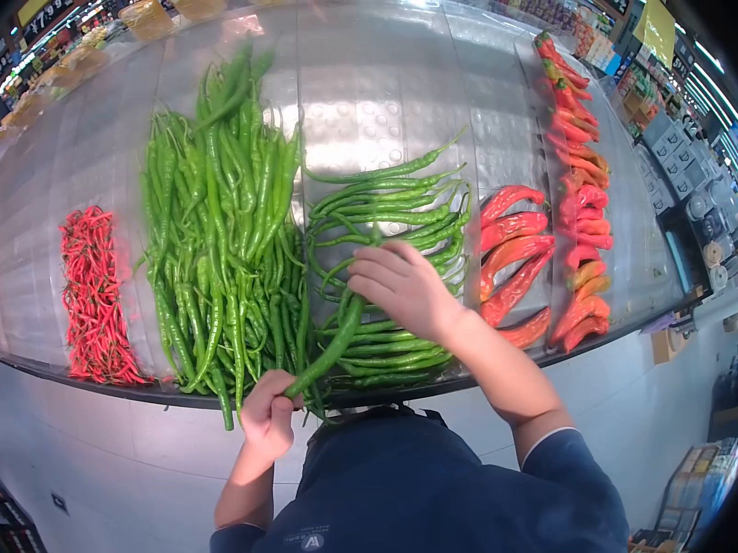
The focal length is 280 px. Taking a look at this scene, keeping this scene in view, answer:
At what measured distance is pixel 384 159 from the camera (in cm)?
48.3

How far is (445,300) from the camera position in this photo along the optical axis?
0.318 m

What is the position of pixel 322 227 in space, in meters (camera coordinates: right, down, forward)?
(-0.075, -0.079, 0.448)

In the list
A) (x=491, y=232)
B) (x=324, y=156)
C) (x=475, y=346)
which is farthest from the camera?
(x=491, y=232)

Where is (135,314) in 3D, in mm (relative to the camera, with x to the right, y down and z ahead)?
(-501, 81, 450)

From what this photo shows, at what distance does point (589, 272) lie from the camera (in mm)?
536

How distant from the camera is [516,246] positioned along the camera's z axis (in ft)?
1.677

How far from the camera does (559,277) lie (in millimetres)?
528

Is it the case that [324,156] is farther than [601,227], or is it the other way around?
[601,227]

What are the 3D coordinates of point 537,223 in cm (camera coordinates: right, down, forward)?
(35.6, -11.2, 51.3)

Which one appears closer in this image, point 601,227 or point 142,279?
point 142,279

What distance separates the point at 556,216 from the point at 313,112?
21.29 inches

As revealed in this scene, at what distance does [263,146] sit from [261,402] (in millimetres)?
385

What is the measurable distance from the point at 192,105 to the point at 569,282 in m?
0.846

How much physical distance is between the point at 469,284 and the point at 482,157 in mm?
260

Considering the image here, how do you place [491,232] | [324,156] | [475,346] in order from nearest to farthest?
[475,346] → [324,156] → [491,232]

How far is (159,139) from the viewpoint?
0.380m

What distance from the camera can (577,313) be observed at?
1.745 feet

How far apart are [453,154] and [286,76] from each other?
35.0cm

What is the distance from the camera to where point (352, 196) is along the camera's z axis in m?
0.451

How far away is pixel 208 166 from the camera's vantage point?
14.36 inches

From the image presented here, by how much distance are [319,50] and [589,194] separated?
2.214 feet
